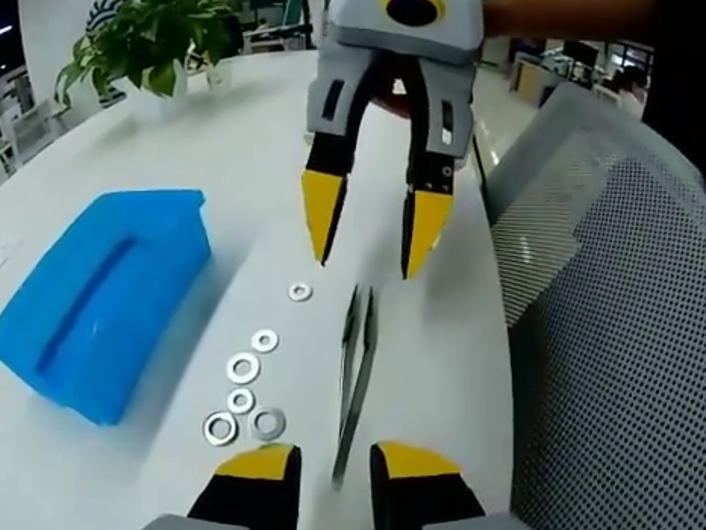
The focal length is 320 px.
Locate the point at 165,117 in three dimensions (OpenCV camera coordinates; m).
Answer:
(-0.394, -0.335, 0.556)

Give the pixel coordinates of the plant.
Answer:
(152,37)

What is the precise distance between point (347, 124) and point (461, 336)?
5.48 inches

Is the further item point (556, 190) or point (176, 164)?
point (176, 164)

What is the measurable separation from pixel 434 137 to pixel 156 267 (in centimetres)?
17.2

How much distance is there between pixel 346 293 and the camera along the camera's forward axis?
21.0cm

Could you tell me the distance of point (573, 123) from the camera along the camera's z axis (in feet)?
0.748

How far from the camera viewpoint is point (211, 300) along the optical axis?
0.200m

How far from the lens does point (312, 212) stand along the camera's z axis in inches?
6.35

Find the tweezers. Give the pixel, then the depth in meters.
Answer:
[355,376], 0.166 meters

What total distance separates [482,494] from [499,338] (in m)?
0.098

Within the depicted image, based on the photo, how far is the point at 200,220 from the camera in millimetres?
207

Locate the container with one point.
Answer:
(108, 300)

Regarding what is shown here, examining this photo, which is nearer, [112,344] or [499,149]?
[112,344]

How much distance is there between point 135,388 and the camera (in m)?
0.148

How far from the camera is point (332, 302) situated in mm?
203

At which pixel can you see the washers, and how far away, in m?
[244,370], 0.165 m

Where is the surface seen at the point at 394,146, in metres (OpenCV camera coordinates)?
(0.054, -0.154, 0.391)

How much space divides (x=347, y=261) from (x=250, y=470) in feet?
0.553

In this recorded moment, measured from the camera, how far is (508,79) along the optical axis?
4.479 meters

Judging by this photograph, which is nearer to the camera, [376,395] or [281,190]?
[376,395]

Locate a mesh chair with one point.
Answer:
[644, 315]
